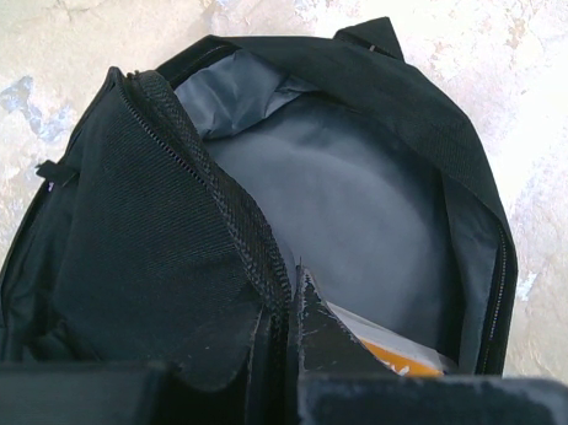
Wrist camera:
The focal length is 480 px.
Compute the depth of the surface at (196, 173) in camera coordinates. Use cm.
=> 14.4
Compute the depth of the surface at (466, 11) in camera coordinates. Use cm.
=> 31.5
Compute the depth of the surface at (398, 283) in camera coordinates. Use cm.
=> 30.6
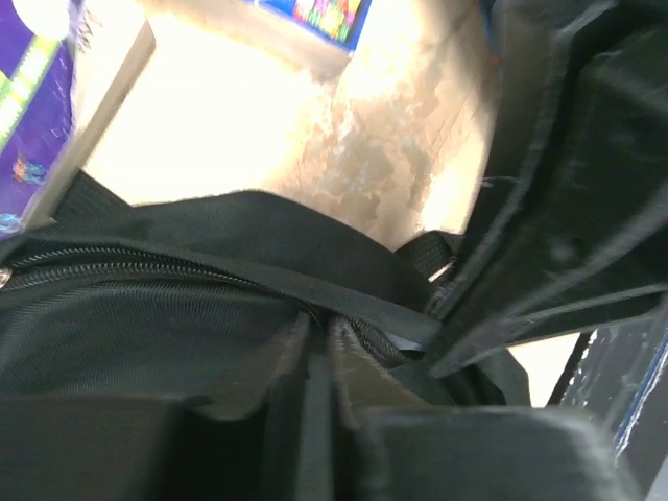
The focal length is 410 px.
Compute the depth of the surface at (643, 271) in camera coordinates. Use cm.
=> 11.4
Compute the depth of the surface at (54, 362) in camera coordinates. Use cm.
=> 16.7
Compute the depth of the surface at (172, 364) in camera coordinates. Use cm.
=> 17.9
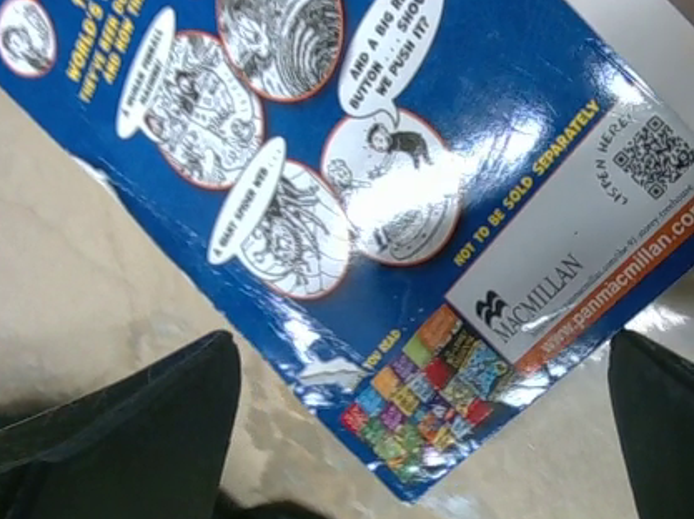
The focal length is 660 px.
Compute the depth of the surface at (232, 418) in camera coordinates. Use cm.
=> 14.8
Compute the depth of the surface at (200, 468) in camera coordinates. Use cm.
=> 12.8
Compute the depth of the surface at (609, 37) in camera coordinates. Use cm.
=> 10.0
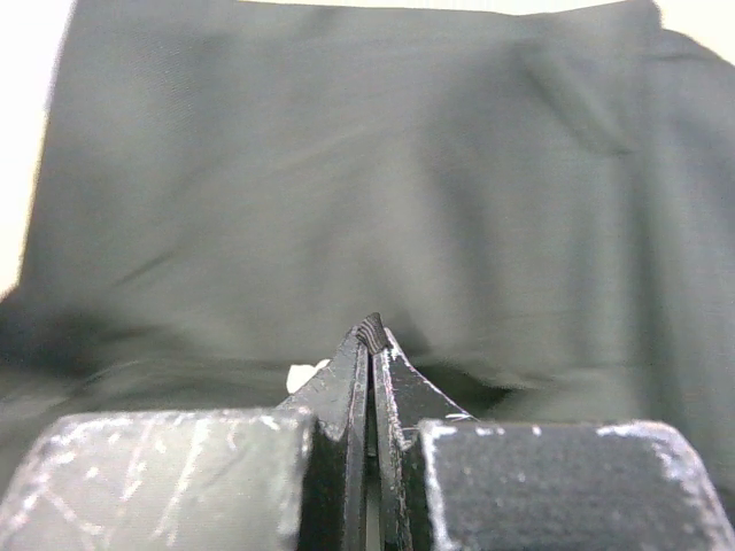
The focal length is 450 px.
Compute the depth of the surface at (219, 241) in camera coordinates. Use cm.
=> 20.0
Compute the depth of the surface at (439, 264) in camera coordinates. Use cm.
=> 18.1
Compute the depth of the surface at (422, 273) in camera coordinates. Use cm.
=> 18.0
